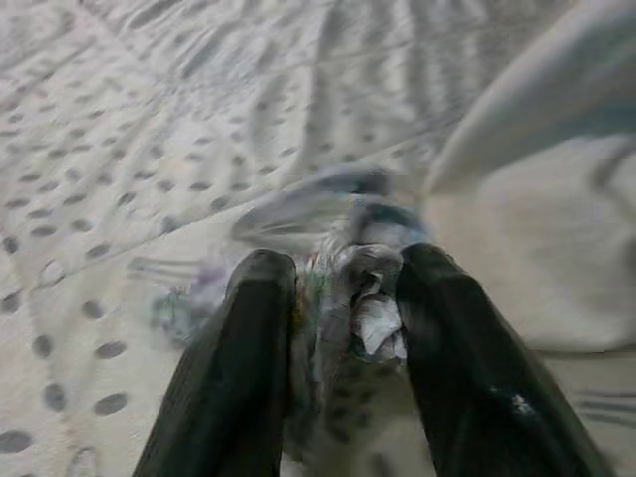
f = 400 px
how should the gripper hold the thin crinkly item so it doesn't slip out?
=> close firmly on a bunched-up part
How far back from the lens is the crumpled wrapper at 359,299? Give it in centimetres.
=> 9.3
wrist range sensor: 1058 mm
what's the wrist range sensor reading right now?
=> 1058 mm
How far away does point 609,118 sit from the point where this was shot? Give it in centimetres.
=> 12.8
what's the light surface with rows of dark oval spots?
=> a patterned cloth or sheet
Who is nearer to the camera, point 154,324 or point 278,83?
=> point 154,324
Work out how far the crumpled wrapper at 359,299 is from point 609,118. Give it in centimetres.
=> 10.4
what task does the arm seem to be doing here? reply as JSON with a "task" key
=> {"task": "picking up a crumpled plastic wrapper"}
